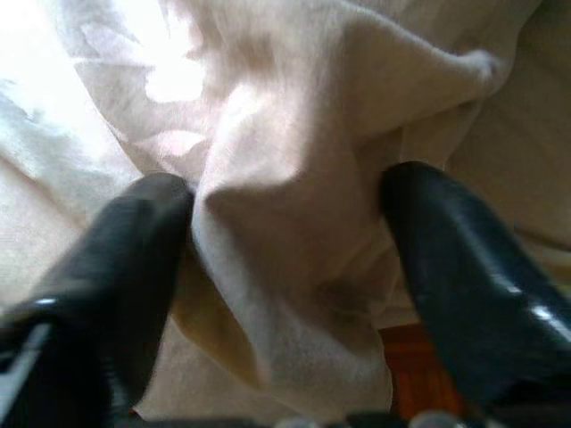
Operator: From this vantage point, how far off is pixel (9, 72)? Use mm. Leave out the unit.
Robot: 104
Operator: What's the distance to pixel (442, 157) from the camera position? Use mm. Leave out the unit.
Robot: 110
Operator: Please compute the straight-line distance between pixel (504, 298) and pixel (393, 142). Use mm. Leave out the unit.
Robot: 50
Operator: distance pixel (425, 198) and pixel (9, 72)
Use mm. Leave out the unit.
Robot: 121
Operator: Compare the depth of pixel (504, 298) and pixel (393, 142). Which is farther?
Robot: pixel (393, 142)
Operator: how far away is pixel (190, 292) from the camera in this shot
Use mm. Leave out the unit.
Robot: 84
Operator: Which lies at a shorter distance from the camera: pixel (89, 129) or pixel (425, 198)?
Robot: pixel (425, 198)
Operator: Find the real distance, not the image one, between pixel (442, 157) and pixel (89, 129). Use mm. Leave out the unit.
Robot: 105
